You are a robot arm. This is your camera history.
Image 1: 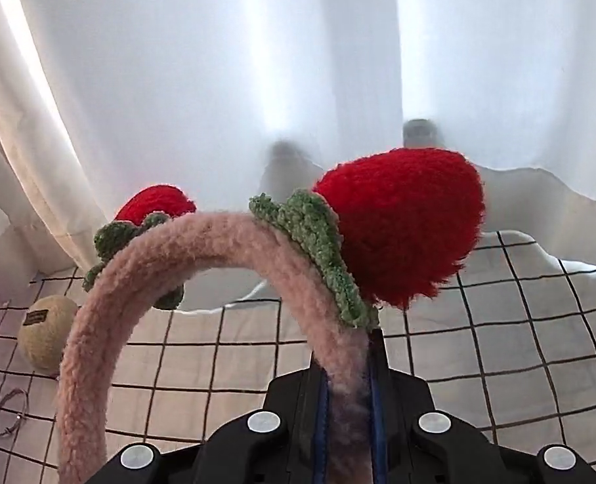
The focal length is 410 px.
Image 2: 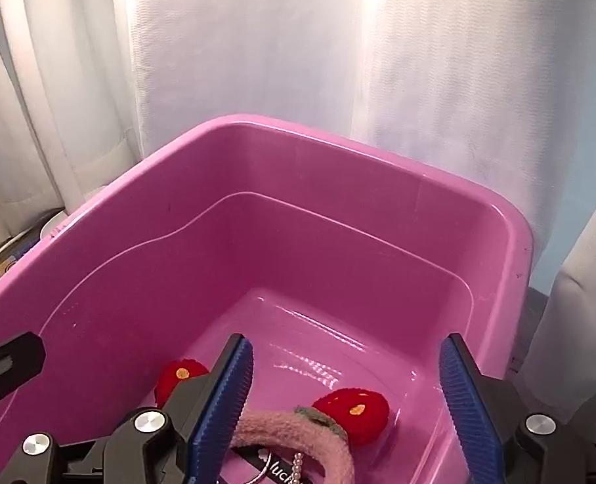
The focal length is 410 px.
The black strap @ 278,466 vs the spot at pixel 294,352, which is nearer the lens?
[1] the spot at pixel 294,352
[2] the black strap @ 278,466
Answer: [2] the black strap @ 278,466
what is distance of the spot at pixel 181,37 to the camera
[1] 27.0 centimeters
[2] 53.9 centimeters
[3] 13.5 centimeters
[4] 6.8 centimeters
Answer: [1] 27.0 centimeters
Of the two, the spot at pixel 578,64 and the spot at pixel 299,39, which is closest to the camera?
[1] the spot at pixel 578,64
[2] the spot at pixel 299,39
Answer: [1] the spot at pixel 578,64
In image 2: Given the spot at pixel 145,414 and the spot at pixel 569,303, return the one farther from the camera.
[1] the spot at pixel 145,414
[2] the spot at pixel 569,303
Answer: [2] the spot at pixel 569,303
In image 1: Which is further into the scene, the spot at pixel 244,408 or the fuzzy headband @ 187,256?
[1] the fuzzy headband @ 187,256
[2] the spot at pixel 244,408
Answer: [2] the spot at pixel 244,408
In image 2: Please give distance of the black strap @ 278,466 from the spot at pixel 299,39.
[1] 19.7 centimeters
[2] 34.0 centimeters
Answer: [2] 34.0 centimeters
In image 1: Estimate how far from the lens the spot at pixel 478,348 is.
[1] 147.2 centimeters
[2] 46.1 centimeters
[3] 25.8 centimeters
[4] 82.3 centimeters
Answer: [3] 25.8 centimeters
